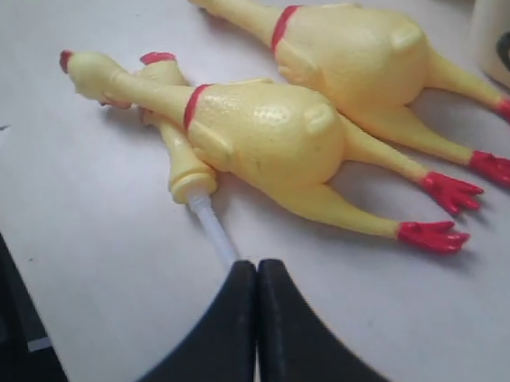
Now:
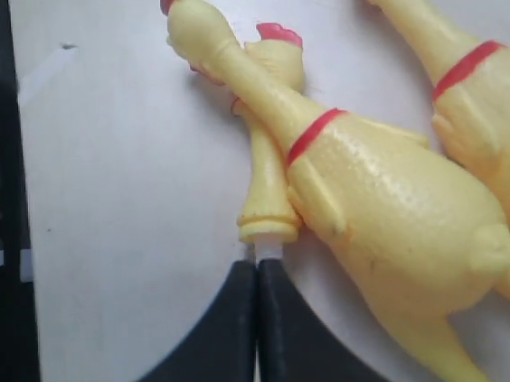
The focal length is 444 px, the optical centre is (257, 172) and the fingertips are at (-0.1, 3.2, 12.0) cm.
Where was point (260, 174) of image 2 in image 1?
[173, 151]
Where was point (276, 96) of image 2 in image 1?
[161, 91]
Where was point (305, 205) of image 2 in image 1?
[206, 152]
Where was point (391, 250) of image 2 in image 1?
[261, 146]
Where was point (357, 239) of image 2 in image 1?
[243, 153]
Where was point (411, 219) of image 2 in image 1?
[266, 121]
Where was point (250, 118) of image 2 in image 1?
[154, 119]
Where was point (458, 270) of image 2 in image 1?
[302, 138]
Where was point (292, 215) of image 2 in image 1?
[203, 166]
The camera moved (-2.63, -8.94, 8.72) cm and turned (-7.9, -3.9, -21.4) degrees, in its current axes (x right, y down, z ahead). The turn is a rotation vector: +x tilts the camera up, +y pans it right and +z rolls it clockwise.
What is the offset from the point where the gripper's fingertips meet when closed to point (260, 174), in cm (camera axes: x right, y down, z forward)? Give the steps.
Same point in image 1: (173, 151)
Lens distortion: small
Without the rotation = (173, 151) rotated by (7.9, 3.9, 21.4) degrees = (227, 67)
Parallax in y = 67 − 174 = -107 px
Pixels from centre = 67 − 172 = -105 px
Depth = (focal length × move down − pixels from centre × move ahead) ÷ parallax = (444 × (-8.94) − (-105) × 8.72) ÷ (-107) = (-3969.36 − (-915.6)) ÷ (-107) = -3053.76 ÷ (-107) = 28.5 cm
Right of the camera = (x − centre x) × depth ÷ focal length = (260 − 257) × 28.5 ÷ 444 = 0.2 cm
Down from the camera = (y − centre y) × depth ÷ focal length = (174 − 172) × 28.5 ÷ 444 = 0.1 cm
Offset = (right, down, depth) − fingertips = (0.2, 0.1, 28.5) − (-0.1, 3.2, 12.0) = (0.3, -3.1, 16.5) cm
Between the fingers? no
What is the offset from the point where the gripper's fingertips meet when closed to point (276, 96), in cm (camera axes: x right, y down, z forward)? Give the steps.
Same point in image 1: (161, 91)
Lens distortion: small
Without the rotation = (161, 91) rotated by (7.9, 3.9, 21.4) degrees = (237, 3)
Parallax in y = 3 − 96 = -93 px
Pixels from centre = 3 − 172 = -169 px
Depth = (focal length × move down − pixels from centre × move ahead) ÷ parallax = (444 × (-8.94) − (-169) × 8.72) ÷ (-93) = (-3969.36 − (-1473.68)) ÷ (-93) = -2495.68 ÷ (-93) = 26.8 cm
Right of the camera = (x − centre x) × depth ÷ focal length = (276 − 257) × 26.8 ÷ 444 = 1.1 cm
Down from the camera = (y − centre y) × depth ÷ focal length = (96 − 172) × 26.8 ÷ 444 = -4.6 cm
Offset = (right, down, depth) − fingertips = (1.1, -4.6, 26.8) − (-0.1, 3.2, 12.0) = (1.2, -7.8, 14.8) cm
Between the fingers? no
